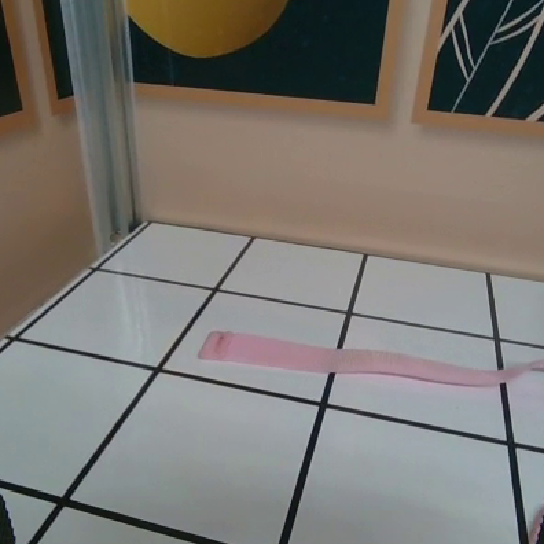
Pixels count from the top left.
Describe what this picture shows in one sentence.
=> A pink strap lies on a white tiled surface with dark grid lines, in front of a beige wall with dark green framed artwork and a metal post at the left.
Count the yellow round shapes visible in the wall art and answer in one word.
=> One
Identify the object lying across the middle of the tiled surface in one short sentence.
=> It is a long pink fabric strap.
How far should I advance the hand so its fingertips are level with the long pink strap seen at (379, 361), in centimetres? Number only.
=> 22.6
